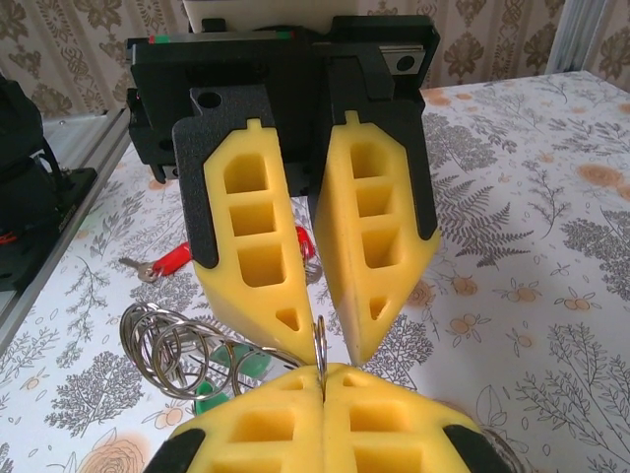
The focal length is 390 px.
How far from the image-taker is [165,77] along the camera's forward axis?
4.15 inches

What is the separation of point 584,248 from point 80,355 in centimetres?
40.9

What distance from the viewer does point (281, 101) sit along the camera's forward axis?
12.0cm

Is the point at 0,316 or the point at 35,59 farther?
the point at 35,59

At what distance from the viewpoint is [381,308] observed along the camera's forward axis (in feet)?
0.328

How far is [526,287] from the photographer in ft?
0.964

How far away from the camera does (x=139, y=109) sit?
127 millimetres

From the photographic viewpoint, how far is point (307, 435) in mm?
62

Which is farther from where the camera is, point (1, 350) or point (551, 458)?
point (1, 350)

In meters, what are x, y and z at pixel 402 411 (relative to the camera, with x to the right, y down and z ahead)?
(0.015, 0.032, 0.070)

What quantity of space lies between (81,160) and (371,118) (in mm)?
544

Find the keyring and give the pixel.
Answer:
(172, 350)

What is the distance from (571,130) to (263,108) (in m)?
0.493

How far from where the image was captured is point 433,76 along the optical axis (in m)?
0.674

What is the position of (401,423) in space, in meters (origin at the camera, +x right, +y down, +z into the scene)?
(0.015, 0.035, 0.071)

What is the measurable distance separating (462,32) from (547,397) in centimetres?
60.0

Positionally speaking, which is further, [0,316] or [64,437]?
[0,316]

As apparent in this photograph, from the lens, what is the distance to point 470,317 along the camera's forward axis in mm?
278
